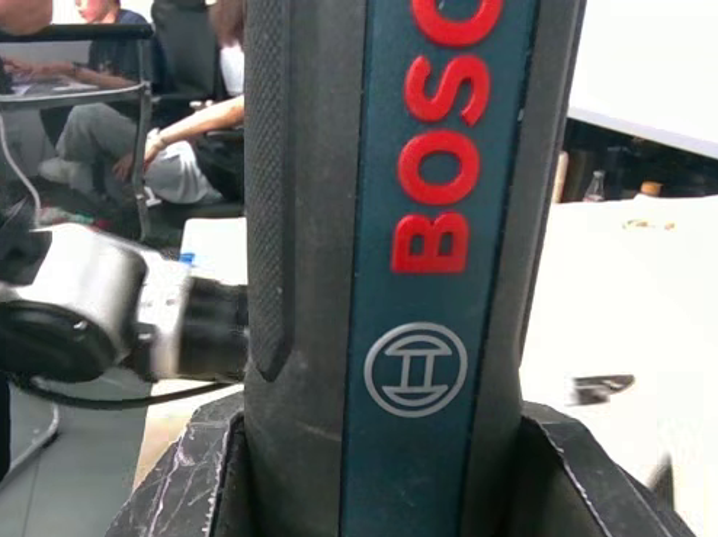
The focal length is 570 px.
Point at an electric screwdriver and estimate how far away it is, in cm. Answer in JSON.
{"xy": [404, 122], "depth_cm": 5.6}
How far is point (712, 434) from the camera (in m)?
0.380
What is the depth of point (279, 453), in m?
0.070
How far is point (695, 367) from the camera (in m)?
0.454
